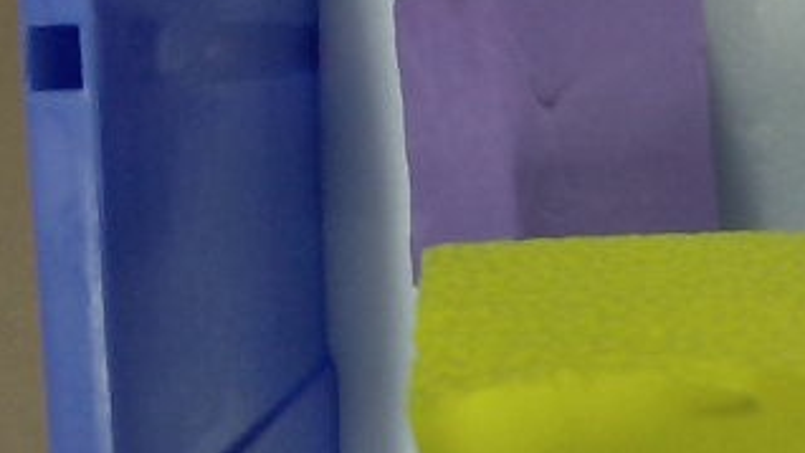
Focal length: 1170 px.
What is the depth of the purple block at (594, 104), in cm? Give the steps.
Physical size ≈ 5.8 cm
Opposite edges: (405, 129), (709, 89)
Apparent size = sqrt((709 - 405)^2 + (129 - 89)^2) = 307 px
Distance from the camera = focal length * physical size / apparent size = 1170 * 5.8 / 307 = 22.1 cm
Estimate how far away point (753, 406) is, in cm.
12.6
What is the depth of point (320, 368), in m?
0.28
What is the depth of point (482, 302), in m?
0.15
